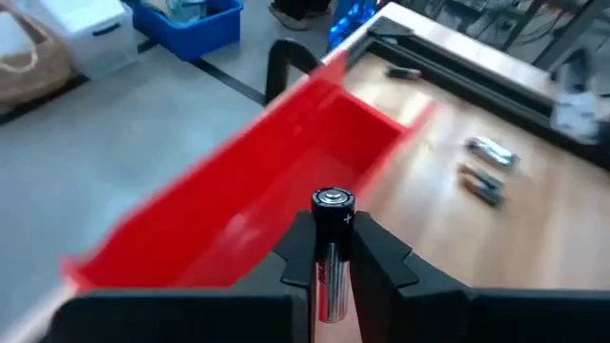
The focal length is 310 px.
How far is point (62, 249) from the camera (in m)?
1.050
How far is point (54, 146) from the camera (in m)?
1.268
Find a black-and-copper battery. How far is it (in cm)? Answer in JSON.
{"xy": [334, 200], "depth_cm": 9.8}
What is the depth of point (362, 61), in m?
0.456
